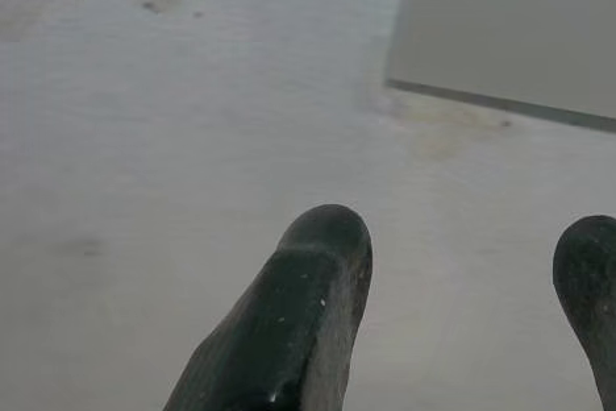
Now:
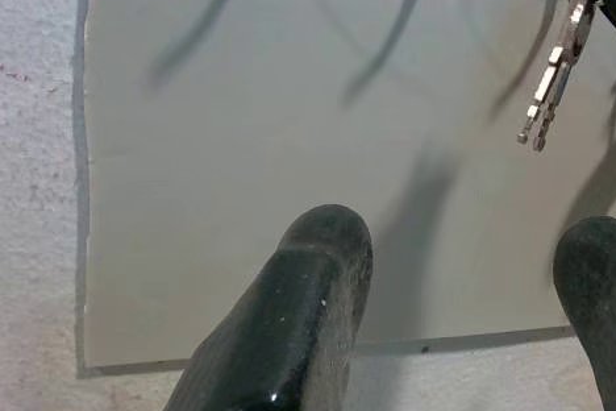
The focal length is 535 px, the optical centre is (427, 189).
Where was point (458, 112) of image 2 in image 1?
out of view
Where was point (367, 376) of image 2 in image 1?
[535, 128]
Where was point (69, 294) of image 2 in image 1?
[392, 26]
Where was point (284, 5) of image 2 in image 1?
out of view
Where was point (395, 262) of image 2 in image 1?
[567, 49]
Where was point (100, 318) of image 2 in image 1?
[404, 44]
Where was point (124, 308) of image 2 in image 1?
[416, 42]
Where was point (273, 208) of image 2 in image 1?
out of view
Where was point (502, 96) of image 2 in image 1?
out of view
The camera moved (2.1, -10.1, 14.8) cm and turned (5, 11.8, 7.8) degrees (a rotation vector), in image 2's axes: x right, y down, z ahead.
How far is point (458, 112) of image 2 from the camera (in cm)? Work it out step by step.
In image 1: out of view, so can't triangulate
Depth by eye: about 21.9 cm
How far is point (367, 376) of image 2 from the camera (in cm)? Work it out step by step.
In image 1: (535, 128)
Lens distortion: small
Without the rotation = (535, 128) rotated by (-5, -11.8, -7.8) degrees = (417, 169)
Shift in y = 169 - 376 = -207 px
Pixels from centre = 169 - 189 = -20 px
Depth = (focal length * move down - pixels from centre * move ahead) / shift = (535 * (-10.1) - (-20) * 14.8) / (-207) = (-5403.5 - (-296)) / (-207) = -5107.5 / (-207) = 24.7 cm
